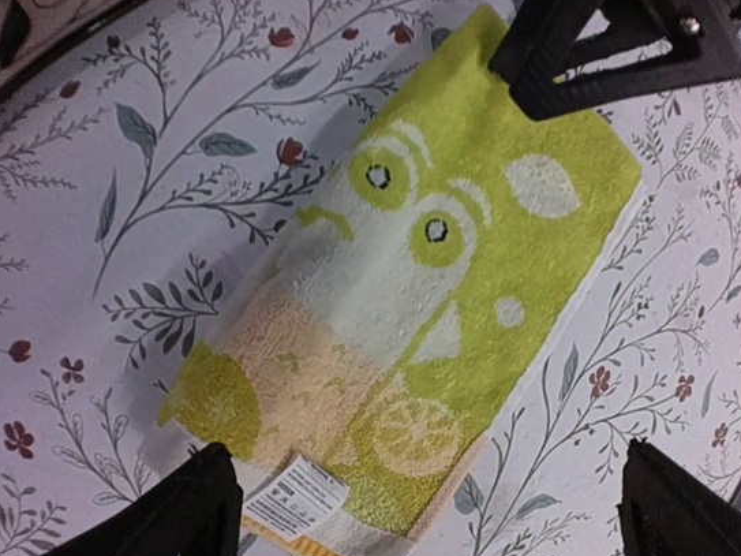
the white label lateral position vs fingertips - 5 centimeters left
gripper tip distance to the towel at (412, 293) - 9 centimeters
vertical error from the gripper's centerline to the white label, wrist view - 6 centimeters down
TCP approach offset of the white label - 3 centimeters
